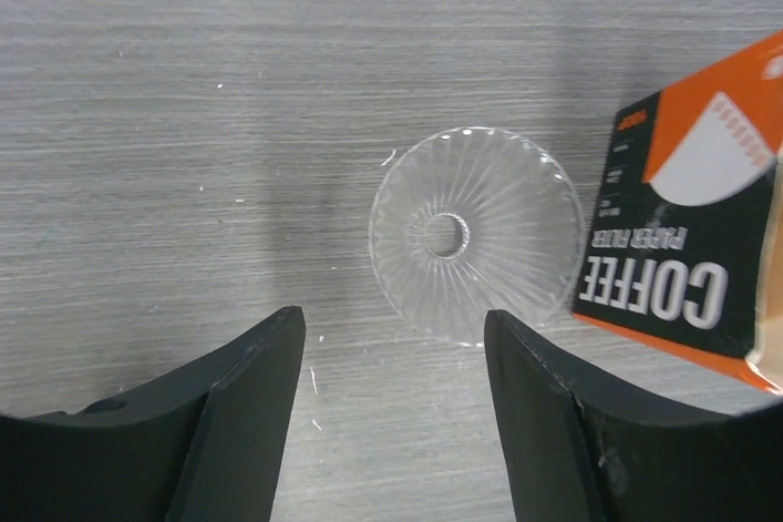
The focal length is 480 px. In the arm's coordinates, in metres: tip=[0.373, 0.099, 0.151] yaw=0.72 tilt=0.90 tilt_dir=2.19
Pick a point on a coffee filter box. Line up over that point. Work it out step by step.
Coffee filter box: at (728, 275)
Spot straight below the gripper: (364, 296)
Offset right in the picture ≈ 0.135 m
Offset up in the picture ≈ 0.013 m
Picture right, in the arm's axes = (cos(yaw), sin(yaw)) = (cos(0.72), sin(0.72)) = (0.752, 0.659)
Picture up, in the arm's axes = (-sin(yaw), cos(yaw)) = (-0.659, 0.752)
Move = offset right · picture right + offset up · picture up = 0.135 · (0.752, 0.659) + 0.013 · (-0.659, 0.752) = (0.093, 0.099) m
New position = tip + move = (0.373, 0.099) + (0.093, 0.099) = (0.466, 0.198) m
Distance to move = √(0.093² + 0.099²) = 0.136 m
Lined up before moving (within 0.02 m)? 0.136 ≥ 0.02, so no
